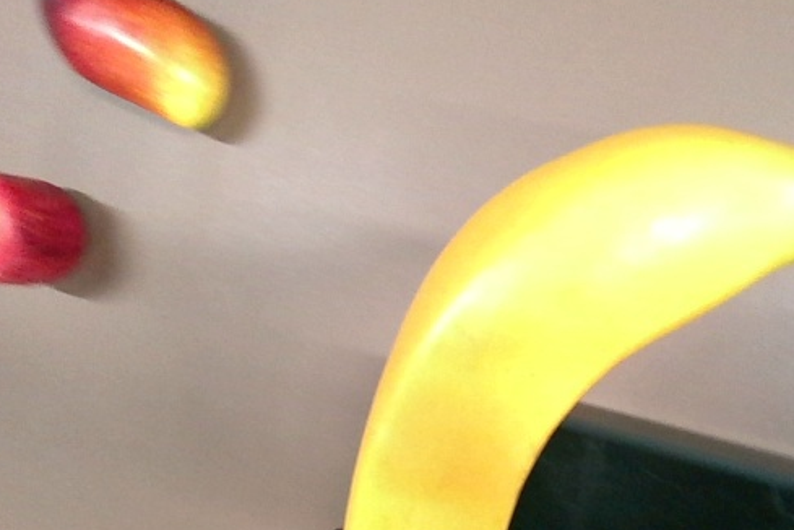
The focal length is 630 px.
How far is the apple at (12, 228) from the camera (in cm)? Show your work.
Real span: about 6.2 cm
Endpoints: (12, 176), (12, 282)
Apparent span = 282 - 176 = 106 px
Distance = focal length * real span / apparent span = 630 * 6.2 / 106 = 36.8 cm
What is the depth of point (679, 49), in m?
0.344
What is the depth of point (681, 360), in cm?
36.0
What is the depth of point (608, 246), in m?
0.104
